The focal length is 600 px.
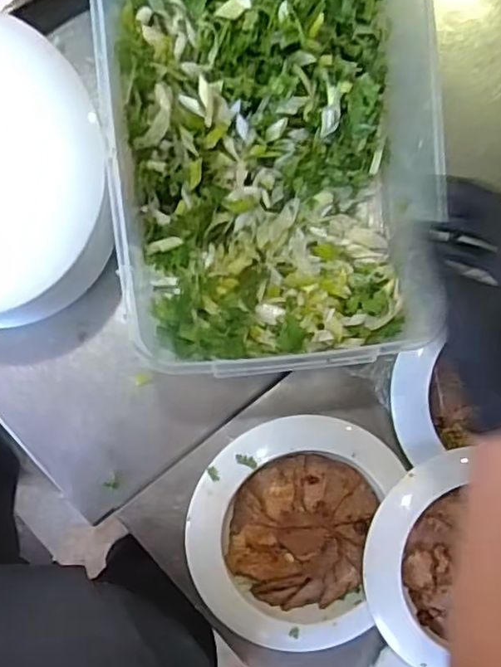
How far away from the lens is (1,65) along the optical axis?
56.0cm

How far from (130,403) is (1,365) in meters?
0.132

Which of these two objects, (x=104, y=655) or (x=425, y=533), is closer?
(x=104, y=655)

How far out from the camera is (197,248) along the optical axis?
611 mm

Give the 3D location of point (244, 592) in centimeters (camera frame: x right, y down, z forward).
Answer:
(-0.7, 26.8, 58.7)

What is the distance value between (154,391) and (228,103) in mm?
284

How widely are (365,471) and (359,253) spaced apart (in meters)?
0.227

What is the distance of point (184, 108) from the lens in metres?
0.592

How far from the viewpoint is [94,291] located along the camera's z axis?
2.083 ft

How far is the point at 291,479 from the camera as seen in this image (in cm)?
59.4

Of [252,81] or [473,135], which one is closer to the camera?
[252,81]

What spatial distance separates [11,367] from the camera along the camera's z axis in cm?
62.6

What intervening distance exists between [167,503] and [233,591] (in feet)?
0.372

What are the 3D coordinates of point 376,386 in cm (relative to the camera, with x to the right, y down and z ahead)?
(13.4, 5.8, 63.5)

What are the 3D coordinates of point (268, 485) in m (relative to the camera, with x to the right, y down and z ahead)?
(0.018, 0.155, 0.590)

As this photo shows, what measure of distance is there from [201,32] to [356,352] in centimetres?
32.7

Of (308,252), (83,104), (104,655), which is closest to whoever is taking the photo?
(104,655)

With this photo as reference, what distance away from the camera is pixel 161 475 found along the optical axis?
0.624m

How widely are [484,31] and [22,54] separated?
47.4cm

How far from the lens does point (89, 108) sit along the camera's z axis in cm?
57.1

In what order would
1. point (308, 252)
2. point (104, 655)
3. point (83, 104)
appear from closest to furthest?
point (104, 655), point (83, 104), point (308, 252)

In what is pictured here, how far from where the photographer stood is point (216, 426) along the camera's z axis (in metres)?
0.632
